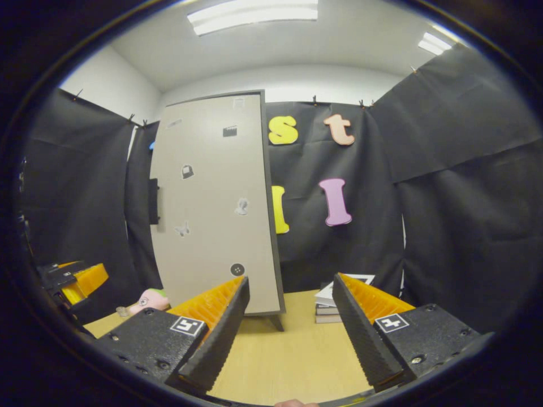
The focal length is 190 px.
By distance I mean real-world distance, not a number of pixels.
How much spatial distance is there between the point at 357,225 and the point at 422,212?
0.426 meters

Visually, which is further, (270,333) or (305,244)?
(305,244)

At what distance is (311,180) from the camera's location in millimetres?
1051

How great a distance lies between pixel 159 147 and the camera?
1.659 ft

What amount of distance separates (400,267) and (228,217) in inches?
45.66

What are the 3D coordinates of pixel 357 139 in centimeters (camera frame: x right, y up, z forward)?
(55.5, 48.3, 101.8)

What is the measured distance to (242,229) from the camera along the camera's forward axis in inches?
19.54

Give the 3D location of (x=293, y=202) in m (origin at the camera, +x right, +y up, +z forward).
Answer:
(0.129, 0.006, 1.070)

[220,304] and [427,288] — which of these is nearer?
[220,304]

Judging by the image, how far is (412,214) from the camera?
846mm

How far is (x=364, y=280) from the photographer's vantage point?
68.8cm

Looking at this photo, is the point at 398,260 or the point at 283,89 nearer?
the point at 398,260

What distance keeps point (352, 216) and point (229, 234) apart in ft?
2.571

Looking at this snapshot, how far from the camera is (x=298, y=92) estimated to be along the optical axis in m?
1.236

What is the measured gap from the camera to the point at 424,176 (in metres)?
0.723

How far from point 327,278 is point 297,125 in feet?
3.819

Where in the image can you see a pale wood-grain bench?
(284, 362)

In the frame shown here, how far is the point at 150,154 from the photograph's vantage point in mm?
1109
